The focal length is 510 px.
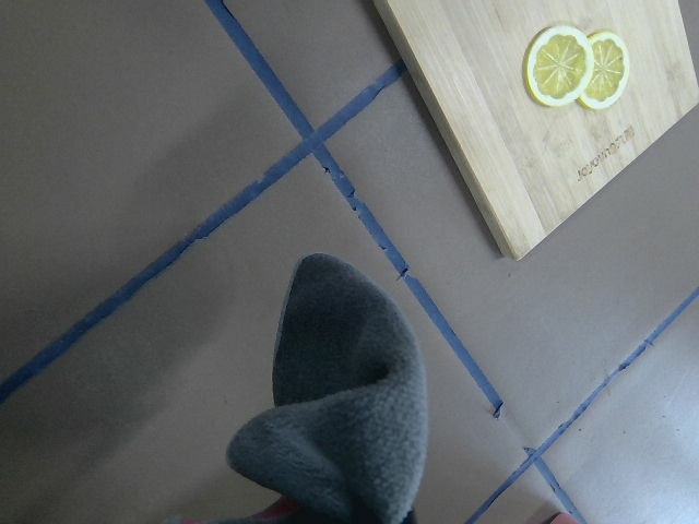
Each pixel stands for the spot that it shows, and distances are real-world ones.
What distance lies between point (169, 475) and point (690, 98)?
540 mm

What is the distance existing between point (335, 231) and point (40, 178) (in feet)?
0.613

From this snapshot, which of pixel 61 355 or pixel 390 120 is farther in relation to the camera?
pixel 390 120

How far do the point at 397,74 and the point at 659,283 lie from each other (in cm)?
36.6

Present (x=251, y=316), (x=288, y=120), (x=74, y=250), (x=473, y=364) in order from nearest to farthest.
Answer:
(x=74, y=250)
(x=288, y=120)
(x=251, y=316)
(x=473, y=364)

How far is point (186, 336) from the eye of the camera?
1.142ft

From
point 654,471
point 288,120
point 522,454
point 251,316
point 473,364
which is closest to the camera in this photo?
point 288,120

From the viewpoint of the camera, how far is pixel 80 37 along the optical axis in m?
0.281

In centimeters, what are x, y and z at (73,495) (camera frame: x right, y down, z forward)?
(-18.9, 15.7, 34.5)

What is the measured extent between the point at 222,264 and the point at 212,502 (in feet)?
0.619

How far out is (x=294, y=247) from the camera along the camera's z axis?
36.1 centimetres

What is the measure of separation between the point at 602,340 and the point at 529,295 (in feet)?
0.387

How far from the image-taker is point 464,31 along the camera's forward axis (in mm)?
353

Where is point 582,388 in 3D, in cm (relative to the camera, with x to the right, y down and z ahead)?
(23.8, 12.6, 51.9)

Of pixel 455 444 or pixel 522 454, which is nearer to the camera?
pixel 455 444

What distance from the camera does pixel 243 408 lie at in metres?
0.378

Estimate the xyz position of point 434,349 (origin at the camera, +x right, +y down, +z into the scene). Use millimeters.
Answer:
(72, 72, 433)

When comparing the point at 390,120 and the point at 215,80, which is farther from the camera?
the point at 390,120

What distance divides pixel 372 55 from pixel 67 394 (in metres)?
0.302

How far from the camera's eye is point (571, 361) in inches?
19.80

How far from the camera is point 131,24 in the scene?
28.9 cm

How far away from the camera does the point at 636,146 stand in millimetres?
444

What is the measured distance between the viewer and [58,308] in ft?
1.024
